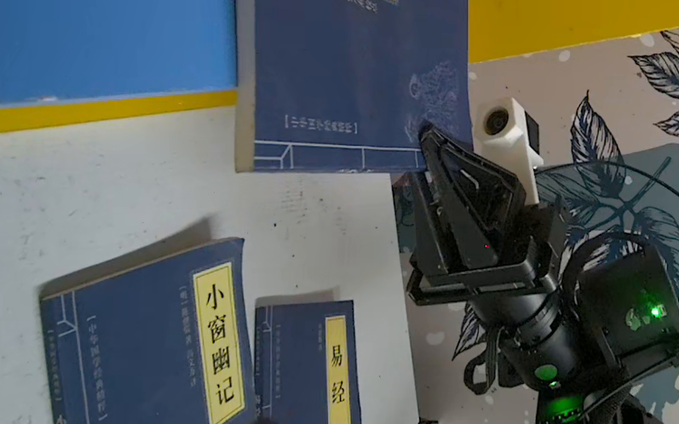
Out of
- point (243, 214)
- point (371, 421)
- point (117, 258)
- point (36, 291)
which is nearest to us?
point (36, 291)

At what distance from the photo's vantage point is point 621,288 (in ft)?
1.17

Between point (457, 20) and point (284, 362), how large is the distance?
0.28m

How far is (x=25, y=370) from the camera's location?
0.33 m

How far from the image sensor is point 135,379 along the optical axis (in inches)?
14.50

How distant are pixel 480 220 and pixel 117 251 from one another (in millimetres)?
204

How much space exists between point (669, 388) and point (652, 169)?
258 mm

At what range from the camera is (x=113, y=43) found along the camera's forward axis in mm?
180

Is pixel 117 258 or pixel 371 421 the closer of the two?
pixel 117 258

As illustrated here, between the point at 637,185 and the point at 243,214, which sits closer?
the point at 243,214

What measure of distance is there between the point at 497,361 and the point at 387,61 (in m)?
0.21

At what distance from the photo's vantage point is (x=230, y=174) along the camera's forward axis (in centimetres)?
46.7

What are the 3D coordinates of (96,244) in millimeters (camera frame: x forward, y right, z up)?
(364, -123, -12)

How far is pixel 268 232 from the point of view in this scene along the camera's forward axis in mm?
507

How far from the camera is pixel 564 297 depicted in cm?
37.6

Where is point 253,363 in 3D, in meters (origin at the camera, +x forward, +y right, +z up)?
(0.479, -0.055, -0.100)

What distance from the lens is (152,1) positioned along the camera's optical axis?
0.19 meters

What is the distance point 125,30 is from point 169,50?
0.02 meters

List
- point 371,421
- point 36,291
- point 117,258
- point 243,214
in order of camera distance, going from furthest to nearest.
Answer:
1. point 371,421
2. point 243,214
3. point 117,258
4. point 36,291

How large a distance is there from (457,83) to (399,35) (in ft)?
0.24

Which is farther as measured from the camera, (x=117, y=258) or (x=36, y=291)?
(x=117, y=258)

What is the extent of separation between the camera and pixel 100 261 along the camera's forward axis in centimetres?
36.6

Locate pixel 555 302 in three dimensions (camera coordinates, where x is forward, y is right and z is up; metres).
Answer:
(0.365, 0.141, -0.056)
